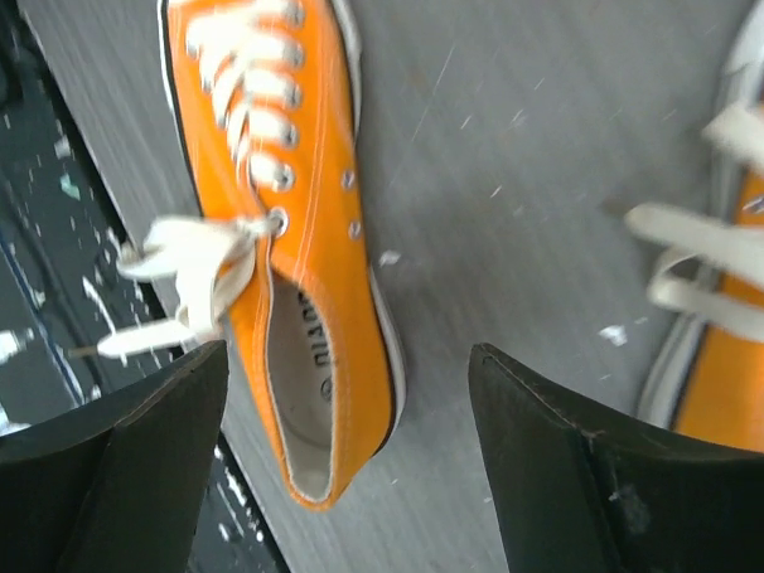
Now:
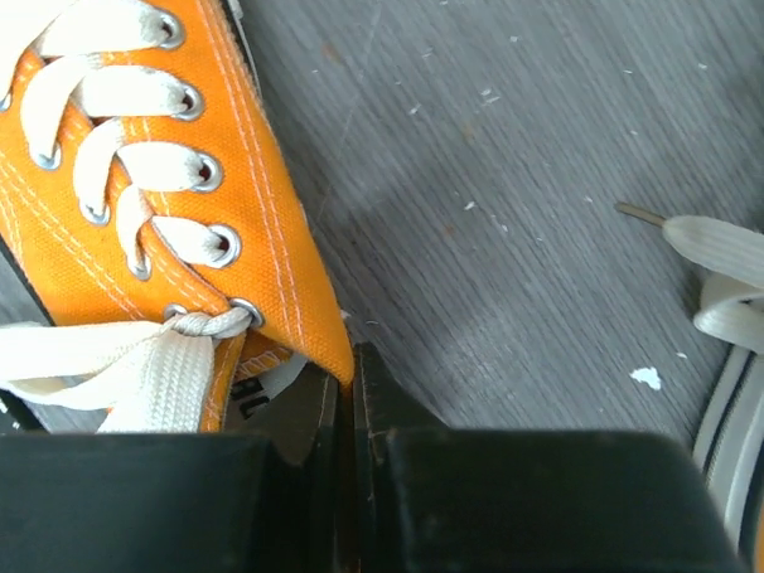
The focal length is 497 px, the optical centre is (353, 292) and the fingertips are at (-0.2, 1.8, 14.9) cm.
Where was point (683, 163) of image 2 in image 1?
[653, 177]
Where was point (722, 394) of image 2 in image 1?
[665, 352]
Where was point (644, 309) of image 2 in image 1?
[614, 282]
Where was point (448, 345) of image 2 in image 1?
[470, 290]
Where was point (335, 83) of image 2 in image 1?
[415, 99]
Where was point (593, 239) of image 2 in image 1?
[581, 226]
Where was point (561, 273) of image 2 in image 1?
[556, 248]
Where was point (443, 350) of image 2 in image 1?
[466, 292]
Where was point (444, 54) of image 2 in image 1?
[490, 88]
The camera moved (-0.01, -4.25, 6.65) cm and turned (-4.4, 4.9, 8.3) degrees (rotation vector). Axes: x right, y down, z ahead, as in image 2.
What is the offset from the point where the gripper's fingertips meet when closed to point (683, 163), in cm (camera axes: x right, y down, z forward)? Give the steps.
In image 1: (653, 177)
Lens distortion: small
Without the rotation = (653, 177) rotated by (4.4, -4.9, -8.3) degrees = (582, 104)
Parallax in x = 582 - 683 = -101 px
Pixels from centre = 582 - 353 = 229 px
Depth = (focal length * move right - pixels from centre * move ahead) / parallax = (497 * (-0.01) - 229 * 6.65) / (-101) = (-4.97 - 1522.85) / (-101) = -1527.82 / (-101) = 15.1 cm
Right of the camera: about 10.2 cm
Down from the camera: about -4.0 cm
From the fingertips = (right, down, depth) - fingertips = (10.2, -4.0, 15.1) - (-0.2, 1.8, 14.9) = (10.4, -5.8, 0.2) cm
Would the fingertips close on that exact spot? no
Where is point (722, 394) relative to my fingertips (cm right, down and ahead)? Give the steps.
In image 1: (665, 352)
Lens distortion: small
Without the rotation = (665, 352) rotated by (4.4, -4.9, -8.3) degrees = (610, 271)
Parallax in y = 271 - 394 = -123 px
Pixels from centre = 271 - 292 = -21 px
Depth = (focal length * move down - pixels from centre * move ahead) / parallax = (497 * (-4.25) - (-21) * 6.65) / (-123) = (-2112.25 - (-139.65)) / (-123) = -1972.6 / (-123) = 16.0 cm
Right of the camera = (x - centre x) * depth / focal length = (722 - 353) * 16.0 / 497 = 11.9 cm
Down from the camera = (y - centre y) * depth / focal length = (394 - 292) * 16.0 / 497 = 3.3 cm
From the fingertips = (right, down, depth) - fingertips = (11.9, 3.3, 16.0) - (-0.2, 1.8, 14.9) = (12.1, 1.5, 1.1) cm
Would the fingertips close on that exact spot? no
